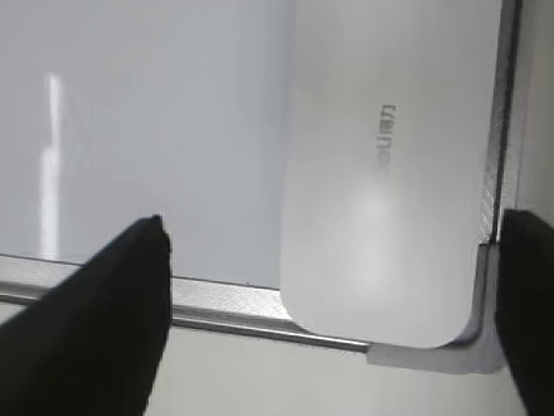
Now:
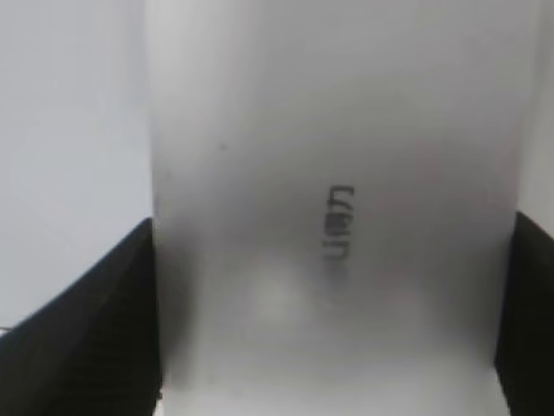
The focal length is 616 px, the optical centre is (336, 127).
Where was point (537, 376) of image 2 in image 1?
on the gripper
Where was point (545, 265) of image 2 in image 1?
on the gripper
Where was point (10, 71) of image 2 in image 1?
[120, 55]
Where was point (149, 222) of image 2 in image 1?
on the gripper
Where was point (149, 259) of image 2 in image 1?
on the gripper
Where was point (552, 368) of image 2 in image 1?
on the gripper
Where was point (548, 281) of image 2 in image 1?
on the gripper
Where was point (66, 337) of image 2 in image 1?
on the gripper
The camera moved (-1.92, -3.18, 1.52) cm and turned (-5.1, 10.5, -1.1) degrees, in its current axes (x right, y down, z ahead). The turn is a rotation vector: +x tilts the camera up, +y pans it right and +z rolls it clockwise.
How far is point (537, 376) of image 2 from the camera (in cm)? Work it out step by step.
In image 1: it moves with the camera, so can't triangulate
Estimated depth: about 9.5 cm
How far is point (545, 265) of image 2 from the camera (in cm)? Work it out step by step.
In image 1: it moves with the camera, so can't triangulate
Estimated depth: about 9.7 cm
